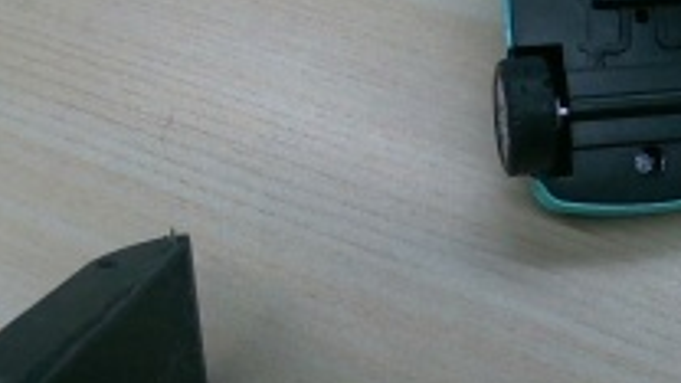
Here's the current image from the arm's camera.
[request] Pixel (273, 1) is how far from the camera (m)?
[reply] 0.139 m
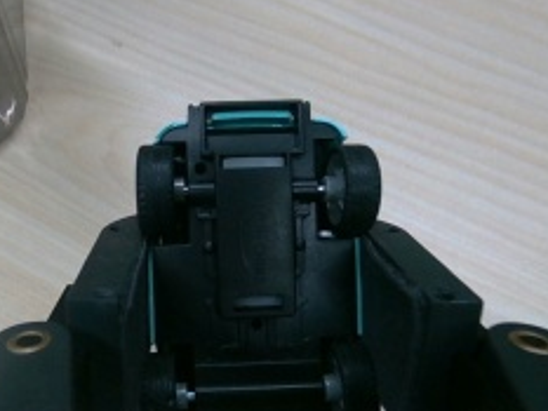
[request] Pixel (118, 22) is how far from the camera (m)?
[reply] 0.236 m
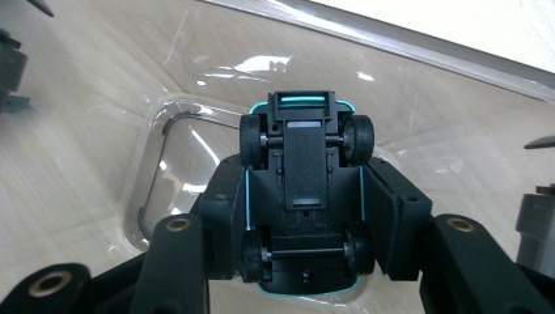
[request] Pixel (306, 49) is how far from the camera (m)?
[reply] 0.225 m
